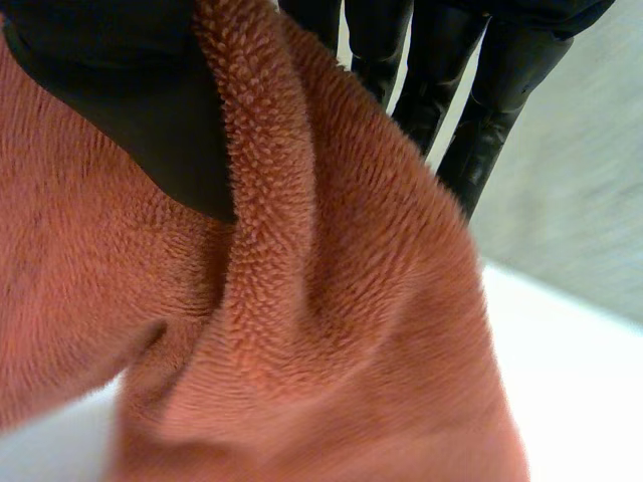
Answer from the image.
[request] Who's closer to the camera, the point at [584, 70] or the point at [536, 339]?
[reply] point at [536, 339]
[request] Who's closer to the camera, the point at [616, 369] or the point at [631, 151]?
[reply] point at [616, 369]
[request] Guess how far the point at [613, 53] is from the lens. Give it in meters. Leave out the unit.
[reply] 0.474
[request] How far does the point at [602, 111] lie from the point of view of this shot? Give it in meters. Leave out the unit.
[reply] 0.490
